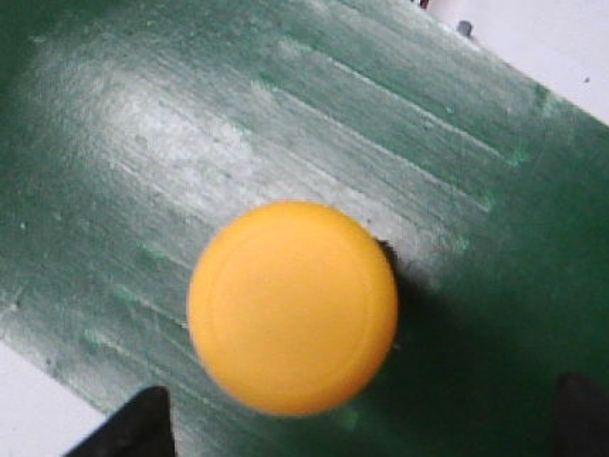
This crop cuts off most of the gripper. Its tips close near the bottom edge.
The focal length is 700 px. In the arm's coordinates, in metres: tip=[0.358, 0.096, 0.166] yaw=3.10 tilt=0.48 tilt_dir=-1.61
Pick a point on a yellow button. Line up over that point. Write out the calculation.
Yellow button: at (293, 303)
Going straight down, the gripper lands at: (374, 393)
Gap right in the picture: about -0.014 m
Gap up in the picture: about 0.022 m
Picture right, in the arm's axes = (cos(yaw), sin(yaw)) = (cos(3.10), sin(3.10)) = (-0.999, 0.042)
Picture up, in the arm's axes = (-sin(yaw), cos(yaw)) = (-0.042, -0.999)
Move = gap right * picture right + gap up * picture up = -0.014 * (-0.999, 0.042) + 0.022 * (-0.042, -0.999) = (0.013, -0.023) m
Goal = tip + move = (0.358, 0.096) + (0.013, -0.023) = (0.371, 0.073) m
Distance to move = sqrt(0.013^2 + (-0.023)^2) = 0.026 m
Already lined up (within 0.02 m)? 0.026 >= 0.02, so no
